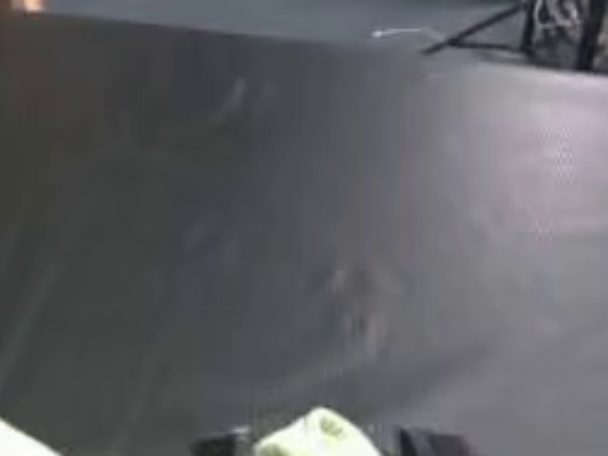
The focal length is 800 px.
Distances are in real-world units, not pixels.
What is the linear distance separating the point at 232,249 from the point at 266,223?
0.071 feet

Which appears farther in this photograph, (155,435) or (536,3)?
(536,3)

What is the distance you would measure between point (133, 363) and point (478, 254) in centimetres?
13.9

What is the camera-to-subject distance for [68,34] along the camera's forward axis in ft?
1.584

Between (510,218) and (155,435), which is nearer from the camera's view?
(155,435)

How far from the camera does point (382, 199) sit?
13.53 inches

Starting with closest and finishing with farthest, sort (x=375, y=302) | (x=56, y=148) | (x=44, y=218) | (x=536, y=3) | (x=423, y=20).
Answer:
1. (x=375, y=302)
2. (x=44, y=218)
3. (x=56, y=148)
4. (x=536, y=3)
5. (x=423, y=20)

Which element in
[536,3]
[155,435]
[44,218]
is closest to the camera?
[155,435]

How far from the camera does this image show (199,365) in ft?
0.859

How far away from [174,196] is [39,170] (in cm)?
6.6

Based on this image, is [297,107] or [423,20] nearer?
[297,107]

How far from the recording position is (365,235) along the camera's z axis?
1.056ft

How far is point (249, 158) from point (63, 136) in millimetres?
92

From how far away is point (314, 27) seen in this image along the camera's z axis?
105.02 inches

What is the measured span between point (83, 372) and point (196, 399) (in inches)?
1.57

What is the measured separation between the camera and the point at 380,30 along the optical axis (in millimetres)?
2655

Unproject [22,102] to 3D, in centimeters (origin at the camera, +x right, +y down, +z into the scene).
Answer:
(-14.6, -6.5, 41.2)

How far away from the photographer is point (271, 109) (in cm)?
40.8

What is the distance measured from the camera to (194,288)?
29.3 centimetres

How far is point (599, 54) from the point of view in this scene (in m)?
2.340

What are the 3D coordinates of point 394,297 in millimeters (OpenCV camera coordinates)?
(33, 26, 291)

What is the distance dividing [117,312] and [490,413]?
0.437ft

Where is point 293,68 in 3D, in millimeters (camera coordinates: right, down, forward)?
(-6, -88, 446)
